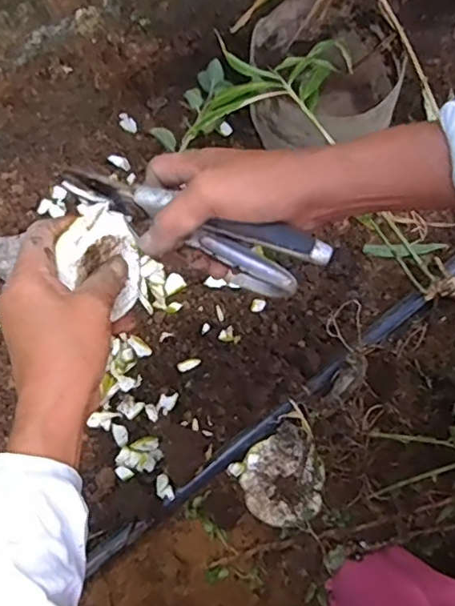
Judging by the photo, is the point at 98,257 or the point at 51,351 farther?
the point at 98,257

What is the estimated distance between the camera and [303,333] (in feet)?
2.164

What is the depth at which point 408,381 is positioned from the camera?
63.4 centimetres

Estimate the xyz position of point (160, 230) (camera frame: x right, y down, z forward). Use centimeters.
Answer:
(-4.2, -4.6, 36.6)

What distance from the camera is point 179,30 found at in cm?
68.1

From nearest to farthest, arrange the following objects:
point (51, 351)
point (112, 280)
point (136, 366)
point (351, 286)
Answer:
point (51, 351) < point (112, 280) < point (136, 366) < point (351, 286)

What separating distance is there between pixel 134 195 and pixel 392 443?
0.406 m

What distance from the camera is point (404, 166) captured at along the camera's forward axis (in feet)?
1.065

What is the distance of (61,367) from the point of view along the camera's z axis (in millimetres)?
312

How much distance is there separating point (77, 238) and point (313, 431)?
0.372 meters

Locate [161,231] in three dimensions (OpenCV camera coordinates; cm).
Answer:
(-4.2, -4.5, 36.6)

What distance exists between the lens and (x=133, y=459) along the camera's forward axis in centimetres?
62.2

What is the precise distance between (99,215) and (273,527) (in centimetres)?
41.0

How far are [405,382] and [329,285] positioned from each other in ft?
0.464

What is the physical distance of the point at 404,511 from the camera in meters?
0.626

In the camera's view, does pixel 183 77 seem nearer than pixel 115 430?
No

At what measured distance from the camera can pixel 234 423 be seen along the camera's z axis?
2.057ft

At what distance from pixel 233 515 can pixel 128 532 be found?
0.375ft

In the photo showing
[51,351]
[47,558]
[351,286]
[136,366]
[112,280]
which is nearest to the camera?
[47,558]

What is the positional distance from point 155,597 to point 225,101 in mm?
552

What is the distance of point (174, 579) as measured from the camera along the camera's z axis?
62.9cm

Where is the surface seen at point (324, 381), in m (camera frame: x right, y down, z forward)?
(0.105, 0.086, 0.635)

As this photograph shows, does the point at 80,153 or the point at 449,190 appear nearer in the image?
the point at 449,190
